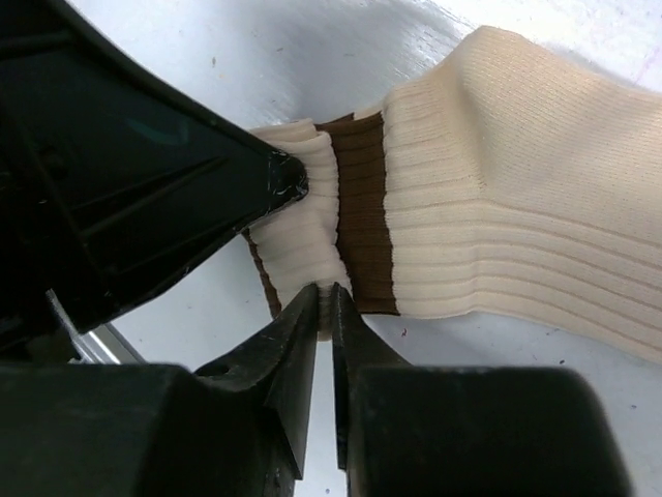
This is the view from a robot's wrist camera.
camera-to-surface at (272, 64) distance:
165 mm
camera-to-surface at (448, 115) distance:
127 mm
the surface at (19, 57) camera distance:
80 mm
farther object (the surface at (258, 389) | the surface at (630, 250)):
the surface at (630, 250)
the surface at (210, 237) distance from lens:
123 mm
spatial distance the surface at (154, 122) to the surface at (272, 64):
77 mm
